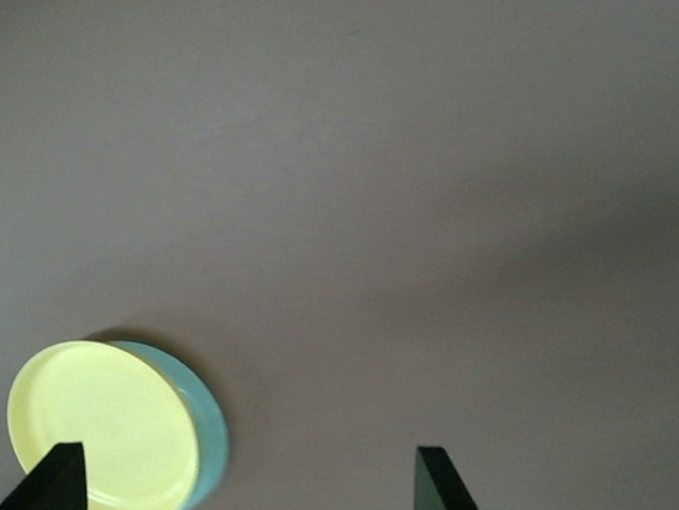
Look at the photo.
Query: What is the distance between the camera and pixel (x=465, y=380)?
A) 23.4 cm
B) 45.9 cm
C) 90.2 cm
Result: B
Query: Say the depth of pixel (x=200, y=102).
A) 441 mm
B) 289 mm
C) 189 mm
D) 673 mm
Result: A
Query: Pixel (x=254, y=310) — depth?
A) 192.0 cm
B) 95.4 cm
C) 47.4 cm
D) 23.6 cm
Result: C
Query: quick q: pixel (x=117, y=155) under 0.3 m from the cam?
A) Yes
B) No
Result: B
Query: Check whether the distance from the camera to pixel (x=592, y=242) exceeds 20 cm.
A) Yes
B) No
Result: A
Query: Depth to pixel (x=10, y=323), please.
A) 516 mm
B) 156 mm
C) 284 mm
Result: A
